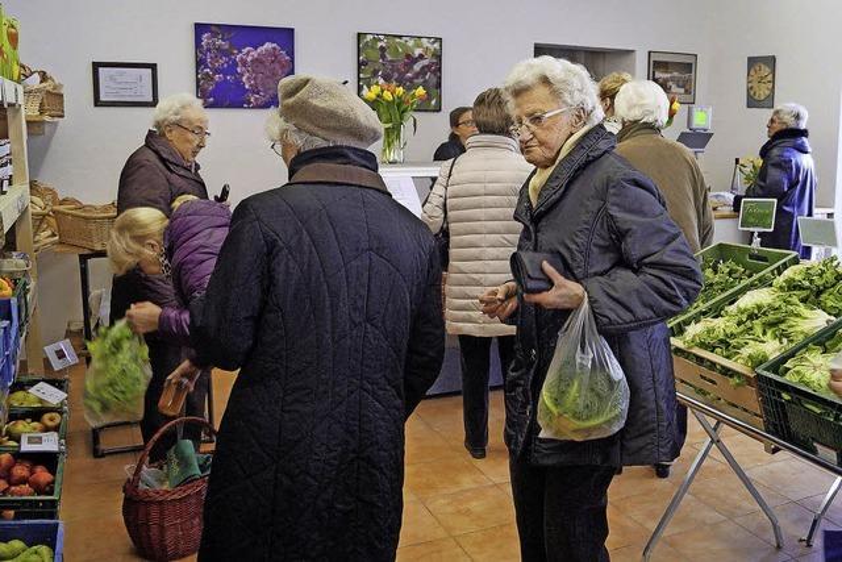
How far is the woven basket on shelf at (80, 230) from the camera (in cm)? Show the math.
Edge pixels: (53, 216), (116, 216)
Physical size ≈ 34.5 cm
Apparent size = 116 - 53 = 63 px
Focal length ≈ 860 px
Depth = focal length * physical size / apparent size = 860 * 34.5 / 63 = 471.0 cm
